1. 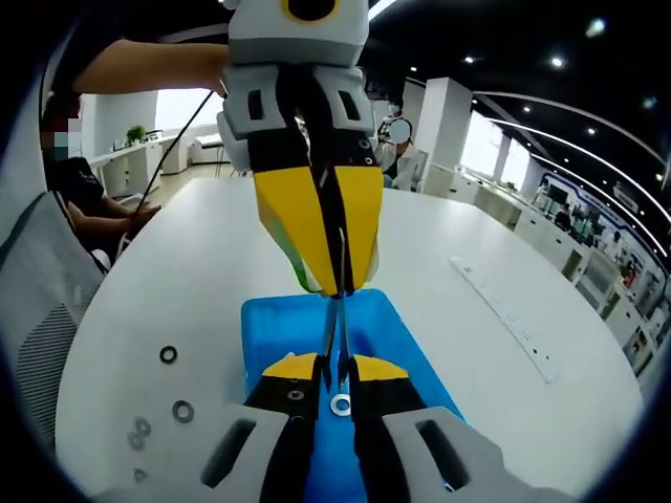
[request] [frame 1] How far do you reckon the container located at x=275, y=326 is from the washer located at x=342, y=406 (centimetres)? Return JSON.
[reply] {"estimate_cm": 8.5}
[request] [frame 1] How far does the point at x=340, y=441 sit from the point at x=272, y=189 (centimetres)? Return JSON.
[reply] {"estimate_cm": 16.7}
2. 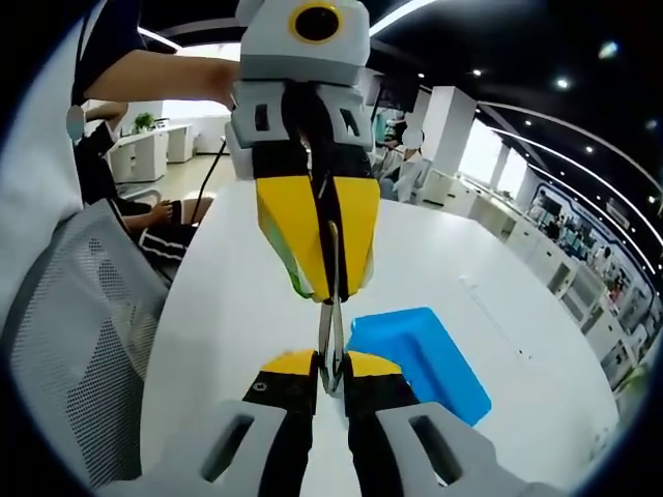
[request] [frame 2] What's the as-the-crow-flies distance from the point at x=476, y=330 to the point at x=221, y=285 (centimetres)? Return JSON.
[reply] {"estimate_cm": 43.6}
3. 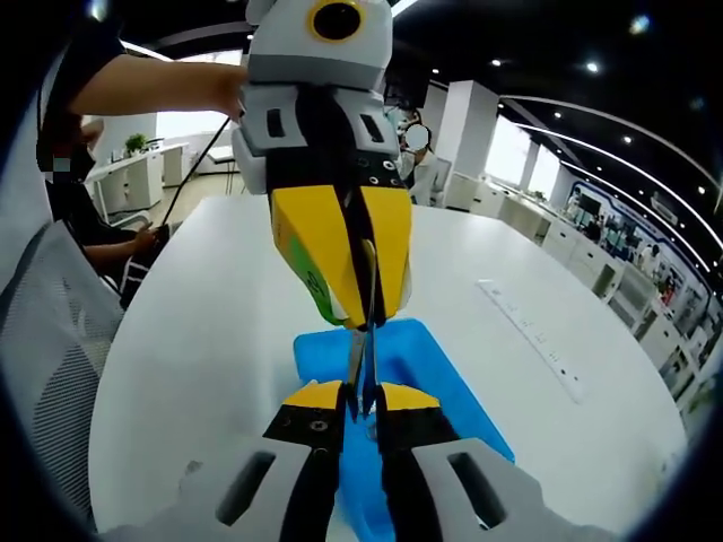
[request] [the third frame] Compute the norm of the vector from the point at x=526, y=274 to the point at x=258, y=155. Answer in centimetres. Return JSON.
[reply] {"estimate_cm": 64.2}
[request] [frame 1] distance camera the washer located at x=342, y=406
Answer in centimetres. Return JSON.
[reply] {"estimate_cm": 14.5}
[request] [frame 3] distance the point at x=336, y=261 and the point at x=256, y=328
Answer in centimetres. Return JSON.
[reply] {"estimate_cm": 20.9}
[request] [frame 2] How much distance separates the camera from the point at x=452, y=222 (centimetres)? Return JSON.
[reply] {"estimate_cm": 83.5}
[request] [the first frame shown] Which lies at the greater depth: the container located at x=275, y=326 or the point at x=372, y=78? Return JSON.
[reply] {"estimate": "point at x=372, y=78"}
